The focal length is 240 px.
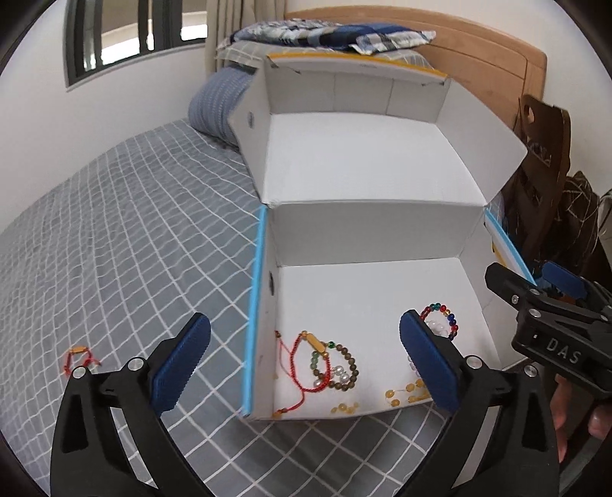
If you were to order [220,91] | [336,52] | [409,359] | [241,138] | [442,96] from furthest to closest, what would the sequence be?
1. [220,91]
2. [336,52]
3. [442,96]
4. [409,359]
5. [241,138]

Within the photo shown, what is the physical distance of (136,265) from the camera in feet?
1.191

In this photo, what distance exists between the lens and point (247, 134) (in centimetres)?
21.4

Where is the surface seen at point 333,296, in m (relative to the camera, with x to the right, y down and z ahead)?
(0.040, 0.062, 0.321)

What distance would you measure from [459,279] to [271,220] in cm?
31.6

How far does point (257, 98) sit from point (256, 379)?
0.312 metres

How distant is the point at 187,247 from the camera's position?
0.396 m

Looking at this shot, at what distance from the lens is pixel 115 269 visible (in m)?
0.352

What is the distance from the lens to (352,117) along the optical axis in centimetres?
36.8

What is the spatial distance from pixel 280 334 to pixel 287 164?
0.727ft

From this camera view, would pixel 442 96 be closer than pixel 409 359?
No

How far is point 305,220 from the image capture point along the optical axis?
0.290 metres

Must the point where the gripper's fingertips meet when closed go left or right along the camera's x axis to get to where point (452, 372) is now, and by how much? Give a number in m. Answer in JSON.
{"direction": "right", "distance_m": 0.050}

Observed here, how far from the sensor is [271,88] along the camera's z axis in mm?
328

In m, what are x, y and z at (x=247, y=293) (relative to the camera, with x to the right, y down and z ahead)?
(-0.079, 0.059, 0.321)

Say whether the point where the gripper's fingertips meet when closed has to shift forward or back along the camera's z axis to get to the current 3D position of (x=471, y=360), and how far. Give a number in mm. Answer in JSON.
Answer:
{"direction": "back", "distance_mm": 70}

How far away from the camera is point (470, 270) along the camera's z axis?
0.328 metres

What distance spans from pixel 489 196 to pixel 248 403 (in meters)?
0.398

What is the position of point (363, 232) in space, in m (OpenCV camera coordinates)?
(0.080, -0.025, 0.310)

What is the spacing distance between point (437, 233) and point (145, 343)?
1.488ft

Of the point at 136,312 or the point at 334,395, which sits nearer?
the point at 334,395

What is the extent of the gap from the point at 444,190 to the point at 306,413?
0.340m

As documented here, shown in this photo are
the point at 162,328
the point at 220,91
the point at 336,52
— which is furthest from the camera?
the point at 220,91

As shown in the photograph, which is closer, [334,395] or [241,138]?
[241,138]

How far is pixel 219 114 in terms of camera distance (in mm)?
631

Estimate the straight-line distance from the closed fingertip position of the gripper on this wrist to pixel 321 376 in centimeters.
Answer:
15.9

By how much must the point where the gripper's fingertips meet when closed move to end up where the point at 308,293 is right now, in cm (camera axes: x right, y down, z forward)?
(0.7, 2.4, 19.4)
